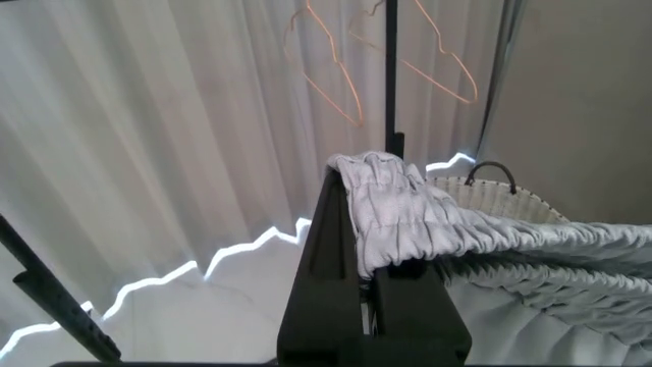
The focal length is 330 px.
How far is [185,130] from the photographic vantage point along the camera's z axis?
115.9 cm

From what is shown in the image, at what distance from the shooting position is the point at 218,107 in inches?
46.08

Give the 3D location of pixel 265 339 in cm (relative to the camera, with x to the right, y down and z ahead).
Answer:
(-22.1, 55.1, 117.5)

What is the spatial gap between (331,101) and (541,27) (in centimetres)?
88.7

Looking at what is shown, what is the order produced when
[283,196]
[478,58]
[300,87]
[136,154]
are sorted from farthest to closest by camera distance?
1. [478,58]
2. [283,196]
3. [300,87]
4. [136,154]

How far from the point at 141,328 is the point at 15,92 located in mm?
887

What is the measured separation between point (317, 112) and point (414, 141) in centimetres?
60.8

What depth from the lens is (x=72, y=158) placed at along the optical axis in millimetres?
1033

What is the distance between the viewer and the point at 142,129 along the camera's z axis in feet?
3.551

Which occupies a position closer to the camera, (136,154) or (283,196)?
(136,154)

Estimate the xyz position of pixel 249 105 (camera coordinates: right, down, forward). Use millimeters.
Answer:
(-288, -297, 1215)

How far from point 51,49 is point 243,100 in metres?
0.551

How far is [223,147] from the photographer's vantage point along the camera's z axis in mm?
1250

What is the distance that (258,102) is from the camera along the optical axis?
1.220 m

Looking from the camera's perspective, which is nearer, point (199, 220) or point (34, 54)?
point (34, 54)

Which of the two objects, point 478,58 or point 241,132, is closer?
point 241,132

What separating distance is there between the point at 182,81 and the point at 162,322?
2.963 feet

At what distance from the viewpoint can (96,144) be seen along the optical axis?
3.419 ft

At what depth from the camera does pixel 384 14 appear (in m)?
1.287

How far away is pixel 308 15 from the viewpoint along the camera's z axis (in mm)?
1157

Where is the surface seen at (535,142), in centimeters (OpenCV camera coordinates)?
(91.9, -19.4, 145.6)

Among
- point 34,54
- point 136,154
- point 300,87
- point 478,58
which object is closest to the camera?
point 34,54

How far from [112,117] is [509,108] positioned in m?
1.605
